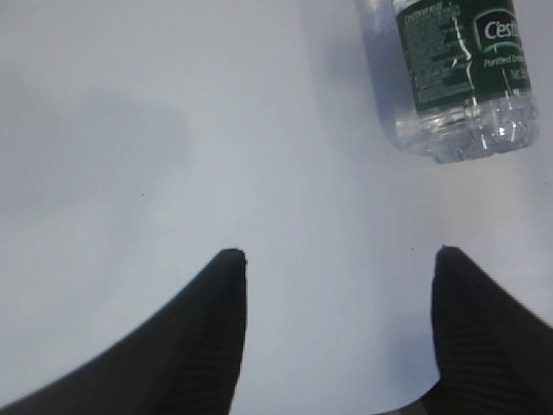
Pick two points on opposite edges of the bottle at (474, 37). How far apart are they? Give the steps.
Real size ≈ 5.7 cm
Edges: (402, 43), (518, 35)
Size in pixels = √((518 − 402)² + (43 − 35)²) = 116 px
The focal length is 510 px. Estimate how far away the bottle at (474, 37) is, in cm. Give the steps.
Depth = focal length × real size / size in pixels = 510 × 5.7 / 116 = 25.1 cm
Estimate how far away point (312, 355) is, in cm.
29.1
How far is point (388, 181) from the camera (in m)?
0.298
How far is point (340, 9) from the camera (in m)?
0.298
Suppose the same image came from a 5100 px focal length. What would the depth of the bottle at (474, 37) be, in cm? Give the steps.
Depth = focal length × real size / size in pixels = 5100 × 5.7 / 116 = 250.6 cm
